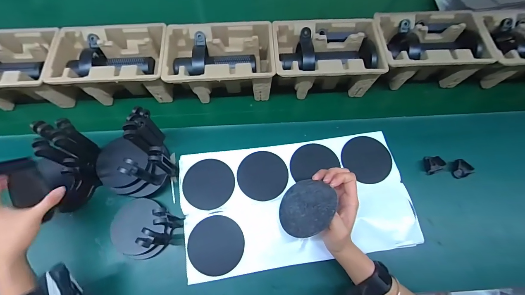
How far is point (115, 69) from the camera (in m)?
0.510
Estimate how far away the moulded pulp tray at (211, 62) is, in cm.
57.7
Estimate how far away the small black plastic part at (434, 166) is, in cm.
52.6
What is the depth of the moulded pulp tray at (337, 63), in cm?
57.5
